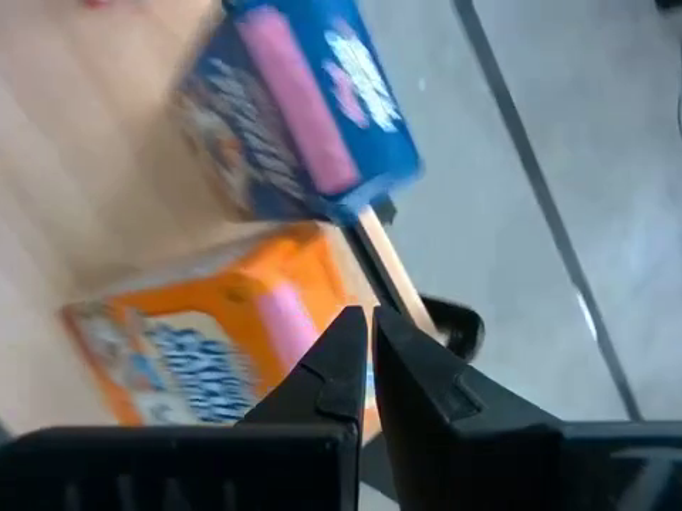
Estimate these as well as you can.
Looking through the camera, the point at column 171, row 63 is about 9.2 inches away.
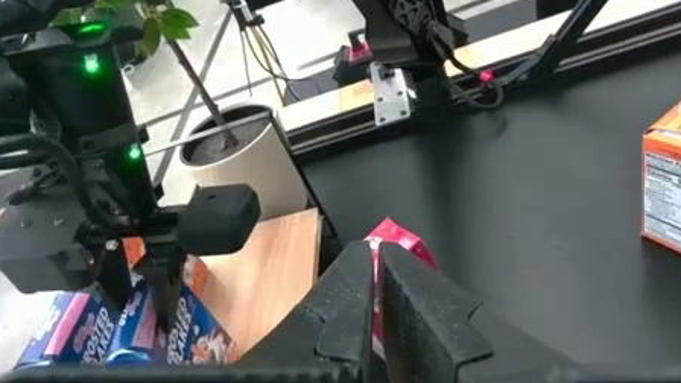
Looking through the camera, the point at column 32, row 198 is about 11.0 inches away.
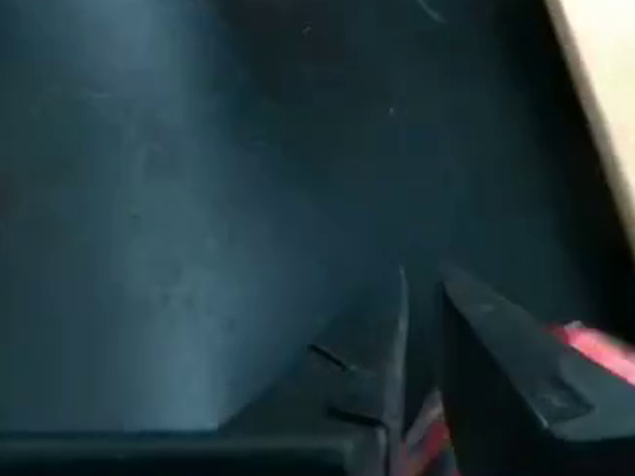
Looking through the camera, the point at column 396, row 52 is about 12.9 inches away.
